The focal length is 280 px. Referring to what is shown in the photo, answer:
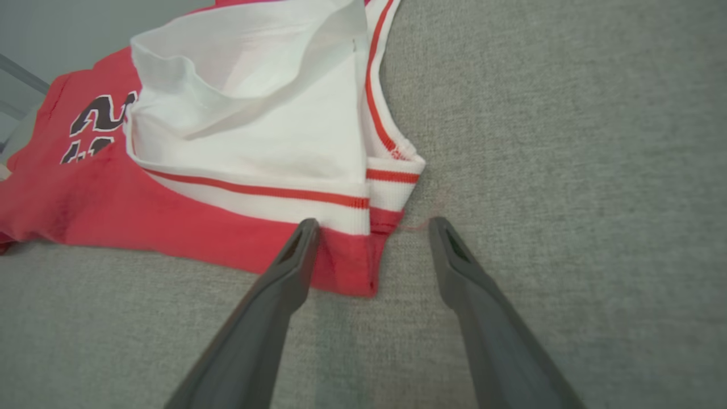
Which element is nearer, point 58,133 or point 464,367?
point 464,367

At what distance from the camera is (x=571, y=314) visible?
0.246 feet

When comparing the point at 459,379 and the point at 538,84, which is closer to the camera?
the point at 459,379

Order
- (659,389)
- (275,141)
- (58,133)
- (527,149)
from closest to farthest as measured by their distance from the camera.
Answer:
(659,389) → (527,149) → (275,141) → (58,133)

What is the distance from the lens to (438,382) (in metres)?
0.080

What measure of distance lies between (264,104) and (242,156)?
0.088 ft

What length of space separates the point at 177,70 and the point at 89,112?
0.177 meters

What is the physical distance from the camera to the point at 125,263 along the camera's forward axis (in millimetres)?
142

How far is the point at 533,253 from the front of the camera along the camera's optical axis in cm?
8.4

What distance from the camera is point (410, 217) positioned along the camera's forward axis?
10.1 centimetres

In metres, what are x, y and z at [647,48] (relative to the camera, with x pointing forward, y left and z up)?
(0.096, -0.102, 0.056)

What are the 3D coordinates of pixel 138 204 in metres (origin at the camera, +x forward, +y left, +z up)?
(0.140, 0.115, -0.001)

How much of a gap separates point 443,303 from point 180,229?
118 mm

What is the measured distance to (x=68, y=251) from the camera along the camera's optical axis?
16.9cm

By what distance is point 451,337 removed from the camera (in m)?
0.083

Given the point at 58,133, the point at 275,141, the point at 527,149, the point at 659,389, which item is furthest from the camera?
the point at 58,133

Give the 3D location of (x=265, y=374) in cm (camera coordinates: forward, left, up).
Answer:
(6.2, 2.2, -3.9)

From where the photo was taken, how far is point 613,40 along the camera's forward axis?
3.99 inches

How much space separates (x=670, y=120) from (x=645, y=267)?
4.9cm

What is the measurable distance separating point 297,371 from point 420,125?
10.1 cm

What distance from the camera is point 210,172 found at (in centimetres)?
11.8

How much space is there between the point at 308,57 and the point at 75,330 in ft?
0.612

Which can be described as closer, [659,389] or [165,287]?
[659,389]
